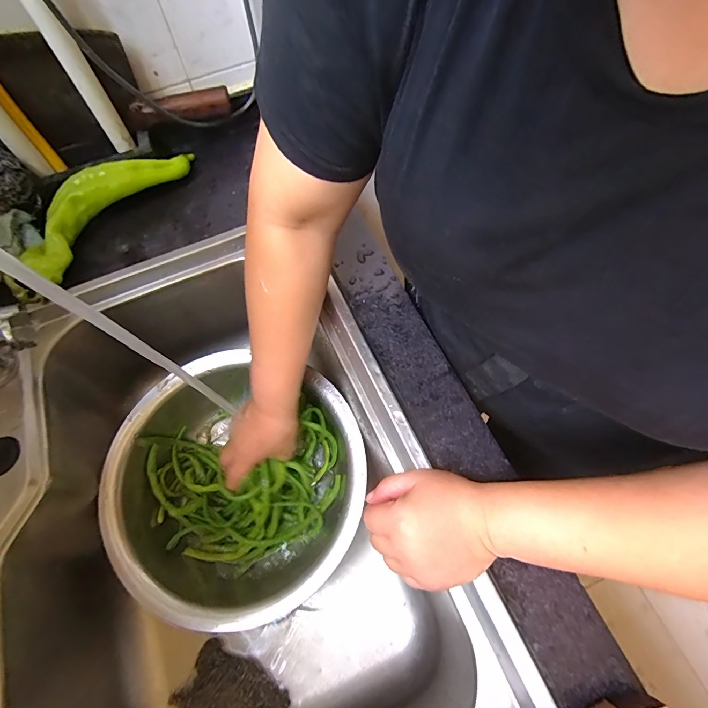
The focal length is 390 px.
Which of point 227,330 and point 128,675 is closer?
point 128,675

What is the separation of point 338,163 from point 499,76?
13.5 cm

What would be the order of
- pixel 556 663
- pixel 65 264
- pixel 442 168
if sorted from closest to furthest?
pixel 442 168 < pixel 556 663 < pixel 65 264

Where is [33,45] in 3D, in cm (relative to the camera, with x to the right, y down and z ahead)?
(-35.6, -34.3, 43.2)

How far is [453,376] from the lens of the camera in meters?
0.395

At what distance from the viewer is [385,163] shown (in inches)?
9.66

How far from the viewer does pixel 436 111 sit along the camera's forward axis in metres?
0.189

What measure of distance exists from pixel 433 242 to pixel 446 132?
0.054 m

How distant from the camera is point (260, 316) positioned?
1.246 ft

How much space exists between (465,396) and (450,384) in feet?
0.060

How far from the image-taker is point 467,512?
290mm

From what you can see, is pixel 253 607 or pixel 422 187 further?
pixel 253 607

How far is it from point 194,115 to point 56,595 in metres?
0.590

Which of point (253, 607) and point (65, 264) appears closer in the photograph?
point (253, 607)

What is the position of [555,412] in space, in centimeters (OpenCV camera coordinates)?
(17.2, 5.0, 33.7)

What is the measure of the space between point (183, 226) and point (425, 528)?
45.7cm

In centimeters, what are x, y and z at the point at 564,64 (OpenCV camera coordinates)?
(8.2, -11.3, 15.7)

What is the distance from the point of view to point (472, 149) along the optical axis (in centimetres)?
18.6

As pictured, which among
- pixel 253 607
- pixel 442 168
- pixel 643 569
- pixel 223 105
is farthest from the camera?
pixel 223 105

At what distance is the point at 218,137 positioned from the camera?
21.85 inches

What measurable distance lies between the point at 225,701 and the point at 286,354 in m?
0.386

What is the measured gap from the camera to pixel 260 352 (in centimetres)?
39.7

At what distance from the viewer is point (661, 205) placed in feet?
0.501
